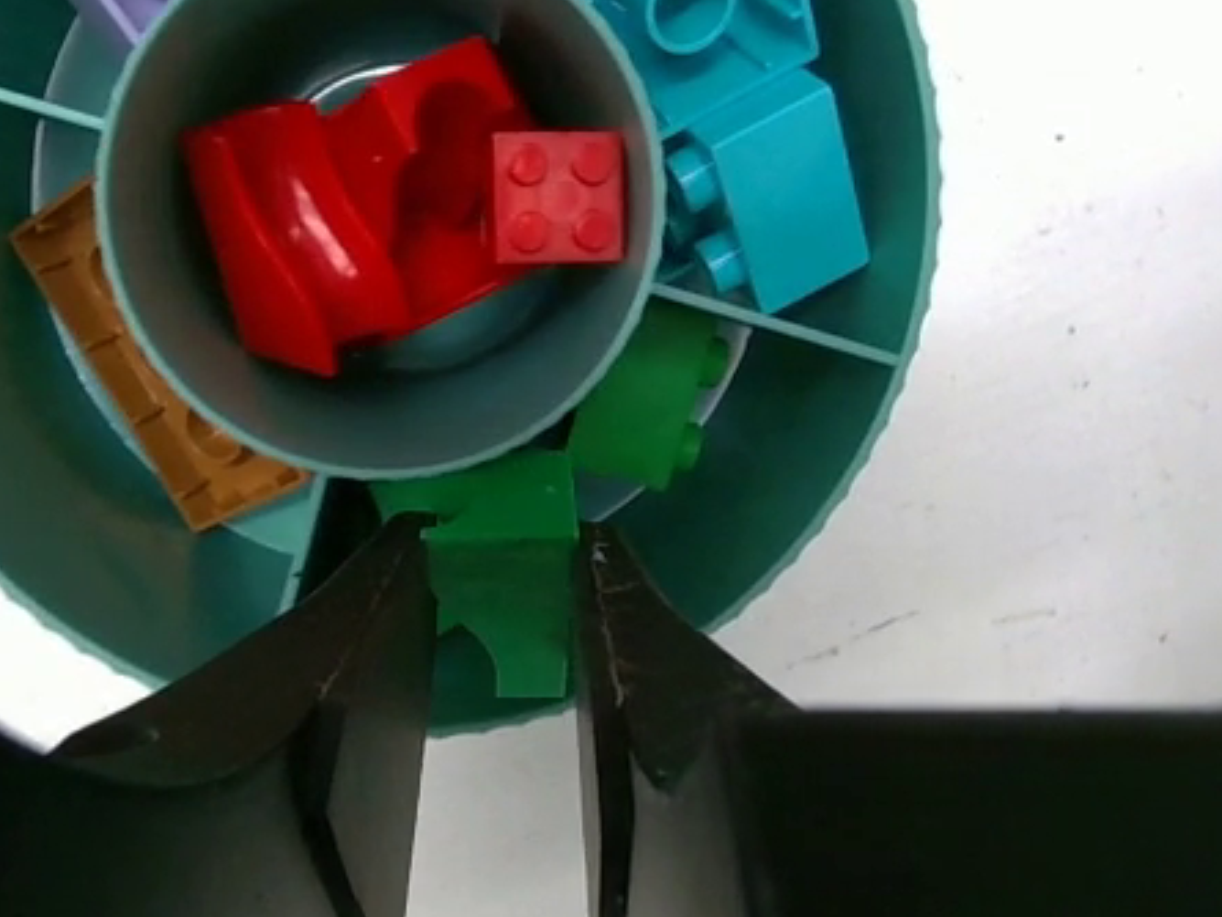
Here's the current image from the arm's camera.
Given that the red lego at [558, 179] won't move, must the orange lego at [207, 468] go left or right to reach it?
right
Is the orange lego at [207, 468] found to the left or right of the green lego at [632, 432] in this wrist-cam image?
left
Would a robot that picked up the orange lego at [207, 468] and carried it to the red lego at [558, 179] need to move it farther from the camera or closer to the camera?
closer
